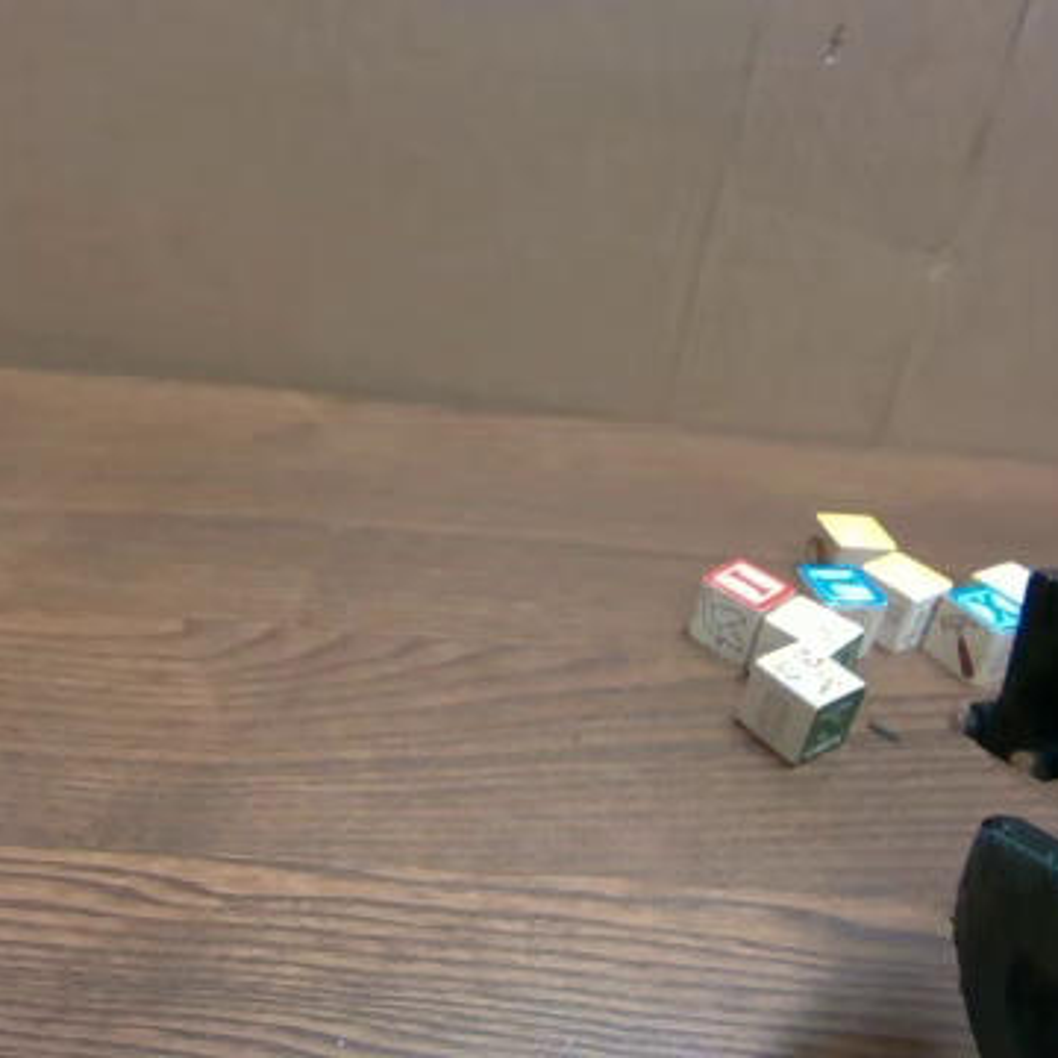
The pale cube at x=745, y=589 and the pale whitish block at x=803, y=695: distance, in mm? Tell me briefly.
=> Around 67mm, point to point.
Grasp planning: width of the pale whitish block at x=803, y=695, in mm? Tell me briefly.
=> Looks like 43mm.
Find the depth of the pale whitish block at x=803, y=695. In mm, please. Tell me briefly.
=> That's 348mm.
